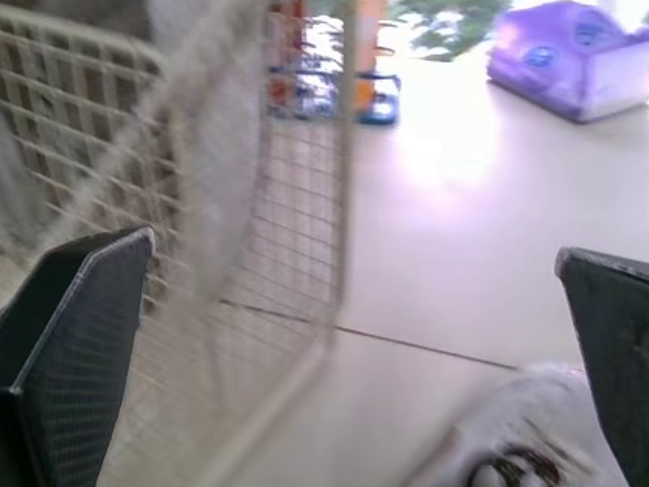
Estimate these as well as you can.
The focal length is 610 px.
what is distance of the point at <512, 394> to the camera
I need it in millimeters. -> 277
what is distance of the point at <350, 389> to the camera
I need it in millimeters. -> 284
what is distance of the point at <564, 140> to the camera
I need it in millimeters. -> 487
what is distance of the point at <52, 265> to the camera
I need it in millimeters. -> 74
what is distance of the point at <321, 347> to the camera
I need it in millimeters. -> 305
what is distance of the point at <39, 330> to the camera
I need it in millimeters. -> 63
